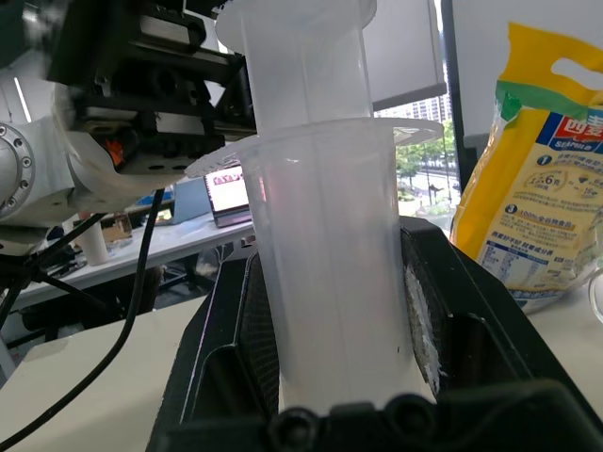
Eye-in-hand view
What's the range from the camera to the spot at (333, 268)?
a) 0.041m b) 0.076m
b)
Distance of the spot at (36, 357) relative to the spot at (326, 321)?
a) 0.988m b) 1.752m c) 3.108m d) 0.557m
d)
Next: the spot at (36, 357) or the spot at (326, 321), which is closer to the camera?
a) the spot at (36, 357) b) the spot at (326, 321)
b)
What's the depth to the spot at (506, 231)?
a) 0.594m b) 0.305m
b)
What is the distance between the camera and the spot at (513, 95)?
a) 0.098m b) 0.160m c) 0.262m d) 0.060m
c)
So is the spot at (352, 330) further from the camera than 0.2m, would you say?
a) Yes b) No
b)
